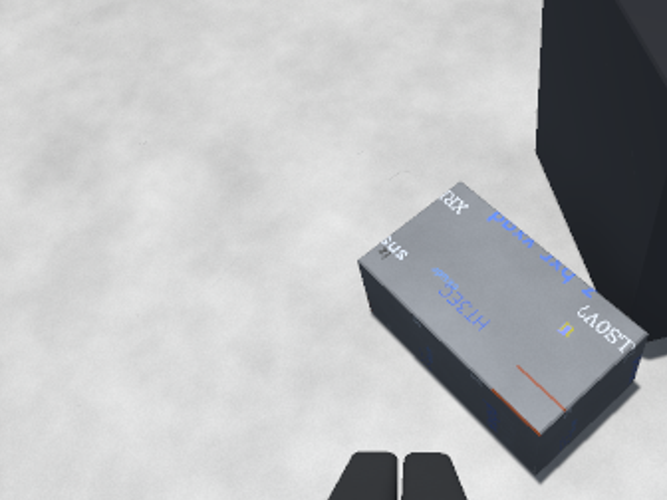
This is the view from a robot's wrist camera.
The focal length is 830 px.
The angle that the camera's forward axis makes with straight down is 35°.
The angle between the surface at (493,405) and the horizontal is 89°.
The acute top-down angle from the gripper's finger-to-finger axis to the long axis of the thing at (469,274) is 48°.
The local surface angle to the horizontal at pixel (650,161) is 90°.
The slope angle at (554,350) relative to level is 0°.
